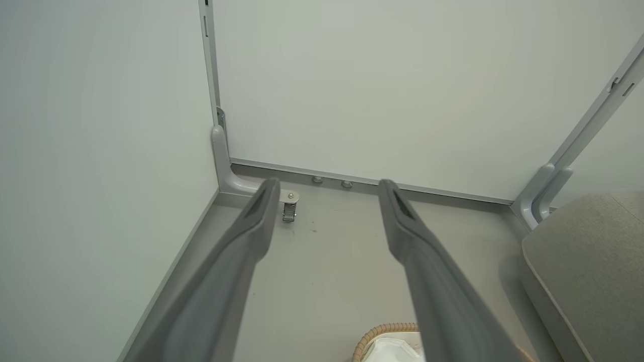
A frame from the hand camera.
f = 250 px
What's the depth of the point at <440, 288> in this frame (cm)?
Maybe 6.3 cm.
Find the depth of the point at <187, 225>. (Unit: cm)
Looks like 49.8 cm.
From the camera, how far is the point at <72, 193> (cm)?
That's 23.5 cm.
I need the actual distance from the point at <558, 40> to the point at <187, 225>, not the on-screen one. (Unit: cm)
89.8 cm or so.
